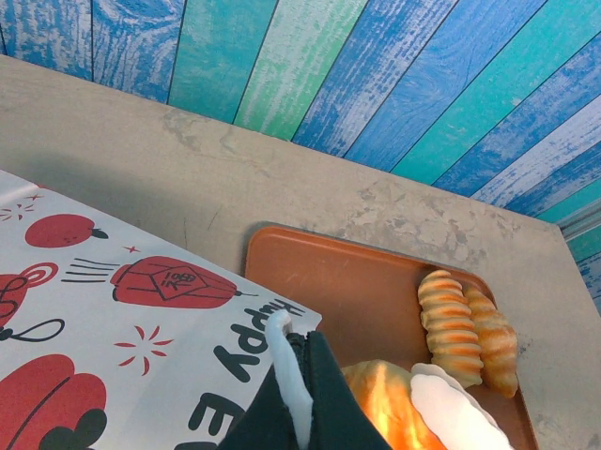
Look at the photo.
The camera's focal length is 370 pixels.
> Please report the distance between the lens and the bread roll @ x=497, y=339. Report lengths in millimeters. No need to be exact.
457 mm
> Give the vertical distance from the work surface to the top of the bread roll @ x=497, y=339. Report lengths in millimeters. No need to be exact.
51 mm
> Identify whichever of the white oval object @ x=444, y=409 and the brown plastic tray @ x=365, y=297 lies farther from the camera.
the brown plastic tray
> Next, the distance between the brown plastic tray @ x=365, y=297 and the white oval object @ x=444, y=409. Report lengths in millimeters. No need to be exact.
213 mm
